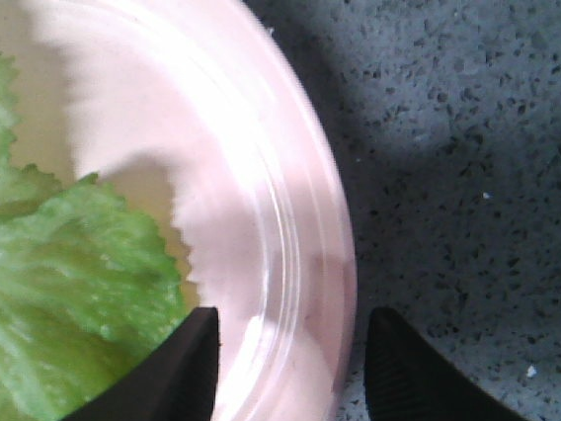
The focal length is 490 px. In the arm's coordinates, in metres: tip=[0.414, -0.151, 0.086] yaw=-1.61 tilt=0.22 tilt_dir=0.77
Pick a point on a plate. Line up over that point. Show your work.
Plate: at (170, 98)
Spot straight below the gripper: (302, 318)
Error right in the image ≈ -0.039 m
Error up in the image ≈ 0.059 m
Image right, in the arm's axes = (cos(yaw), sin(yaw)) = (cos(-1.61), sin(-1.61)) = (-0.039, -0.999)
Image up, in the arm's axes = (-sin(yaw), cos(yaw)) = (0.999, -0.039)
Move = error right * image right + error up * image up = -0.039 * (-0.039, -0.999) + 0.059 * (0.999, -0.039) = (0.060, 0.037) m
Goal = tip + move = (0.414, -0.151) + (0.060, 0.037) = (0.474, -0.114) m
Length of the move = sqrt(0.060^2 + 0.037^2) = 0.070 m
Already lined up (within 0.02 m)? 0.070 >= 0.02, so no
